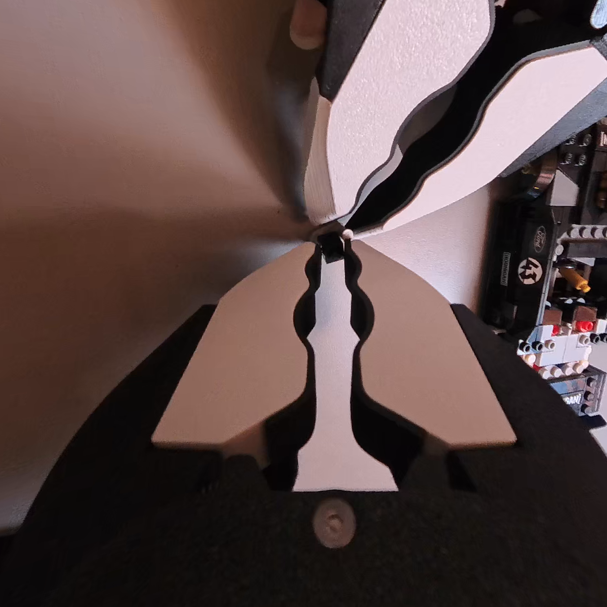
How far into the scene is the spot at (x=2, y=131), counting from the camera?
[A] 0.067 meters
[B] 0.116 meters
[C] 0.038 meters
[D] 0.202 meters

B

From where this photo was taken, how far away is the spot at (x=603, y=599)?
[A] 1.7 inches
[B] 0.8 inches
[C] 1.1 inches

A

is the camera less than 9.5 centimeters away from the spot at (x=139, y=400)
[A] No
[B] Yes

B

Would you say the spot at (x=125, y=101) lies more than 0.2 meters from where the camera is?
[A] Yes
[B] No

B

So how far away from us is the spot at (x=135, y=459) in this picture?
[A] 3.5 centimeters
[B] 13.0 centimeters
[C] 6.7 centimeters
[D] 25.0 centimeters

C

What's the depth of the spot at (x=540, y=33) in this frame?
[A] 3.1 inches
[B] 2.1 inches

A

